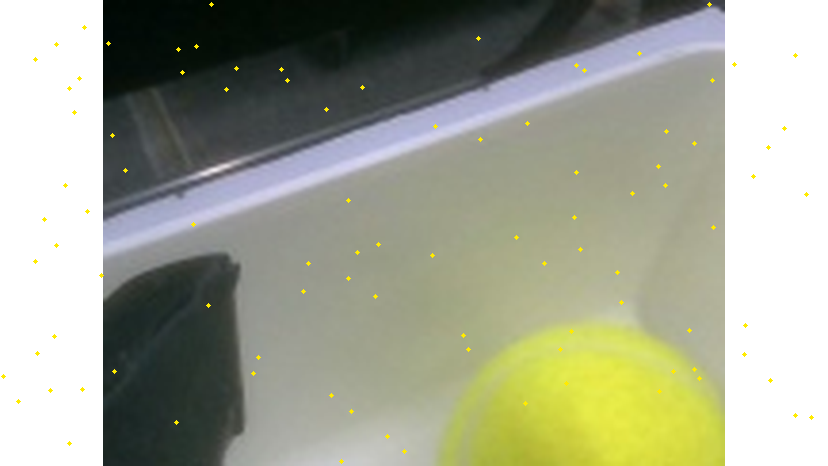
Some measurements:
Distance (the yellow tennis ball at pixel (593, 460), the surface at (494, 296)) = 6.2 cm
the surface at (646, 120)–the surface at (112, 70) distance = 110.7 cm
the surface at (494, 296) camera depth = 22.3 cm
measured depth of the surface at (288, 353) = 19.4 cm
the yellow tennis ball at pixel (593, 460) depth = 17.2 cm
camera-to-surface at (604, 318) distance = 25.3 cm
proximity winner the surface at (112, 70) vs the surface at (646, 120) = the surface at (646, 120)
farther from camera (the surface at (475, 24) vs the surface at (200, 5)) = the surface at (475, 24)
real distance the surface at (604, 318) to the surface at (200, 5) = 103.6 cm
